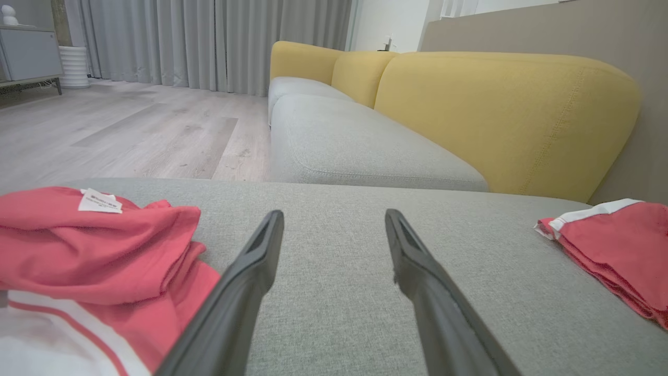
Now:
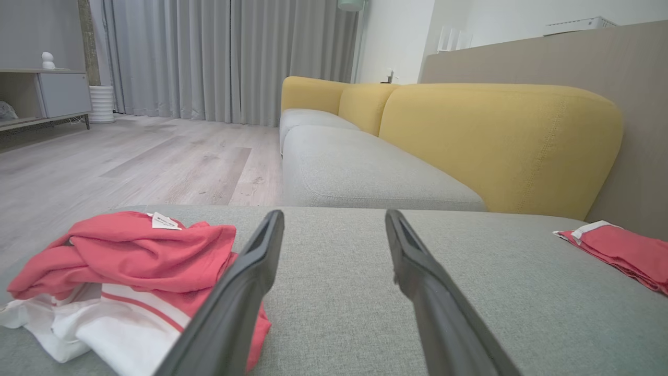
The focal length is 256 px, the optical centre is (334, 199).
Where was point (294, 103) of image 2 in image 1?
[283, 71]
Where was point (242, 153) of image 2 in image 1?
[228, 124]
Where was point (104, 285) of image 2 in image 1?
[10, 291]
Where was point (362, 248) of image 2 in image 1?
[361, 235]
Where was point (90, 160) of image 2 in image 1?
[60, 128]
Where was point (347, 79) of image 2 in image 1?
[342, 46]
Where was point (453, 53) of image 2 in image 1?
[458, 20]
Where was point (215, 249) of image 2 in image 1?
[167, 240]
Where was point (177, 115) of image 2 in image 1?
[158, 81]
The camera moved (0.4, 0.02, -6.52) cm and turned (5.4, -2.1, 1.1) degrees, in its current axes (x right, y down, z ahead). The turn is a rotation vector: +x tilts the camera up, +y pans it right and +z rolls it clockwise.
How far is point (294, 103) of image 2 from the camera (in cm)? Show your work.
In image 1: (283, 71)
Lens distortion: small
Corrected for the turn = (283, 71) rotated by (-5.4, 2.1, -1.1) degrees = (292, 101)
Disparity in x = 292 − 294 = -2 px, too small to triangulate
Estimated depth ≈ 269.8 cm
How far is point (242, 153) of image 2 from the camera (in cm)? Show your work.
In image 1: (228, 124)
Lens distortion: small
Corrected for the turn = (228, 124) rotated by (-5.4, 2.1, -1.1) degrees = (240, 152)
Disparity in x = 240 − 242 = -2 px, too small to triangulate
Estimated depth ≈ 207.0 cm
